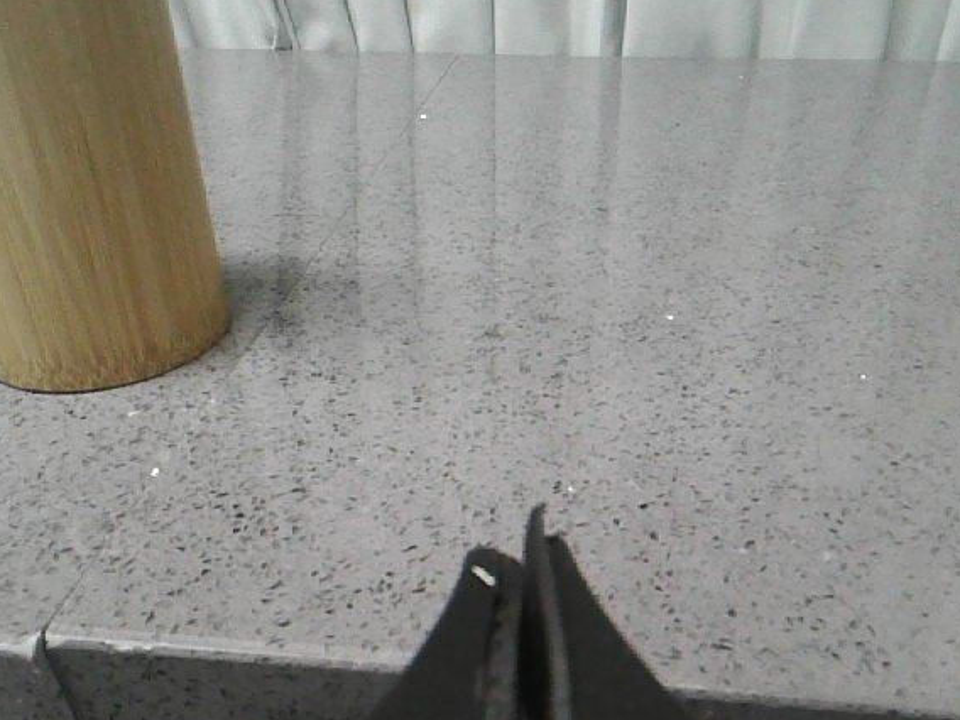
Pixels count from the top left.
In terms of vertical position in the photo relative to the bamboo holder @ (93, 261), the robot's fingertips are further down.
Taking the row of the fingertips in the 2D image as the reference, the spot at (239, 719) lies below it.
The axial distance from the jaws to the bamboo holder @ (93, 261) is 0.146 meters.
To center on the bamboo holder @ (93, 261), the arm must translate left.
